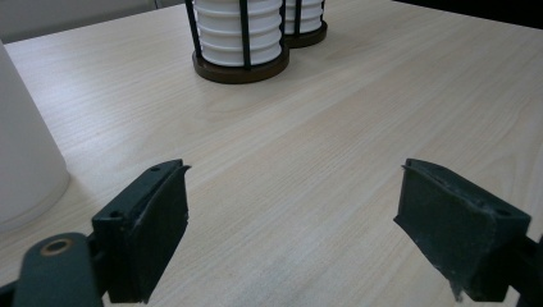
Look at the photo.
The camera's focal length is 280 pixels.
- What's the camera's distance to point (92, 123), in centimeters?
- Roughly 23.4 cm from the viewpoint.
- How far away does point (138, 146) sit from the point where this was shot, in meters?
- I'd estimate 0.211 m.
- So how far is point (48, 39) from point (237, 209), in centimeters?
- Around 41.8 cm.
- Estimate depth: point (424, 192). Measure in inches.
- Maybe 3.3 in.
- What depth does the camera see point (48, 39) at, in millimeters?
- The camera is 389 mm from point (48, 39).
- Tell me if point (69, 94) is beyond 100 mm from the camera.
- yes
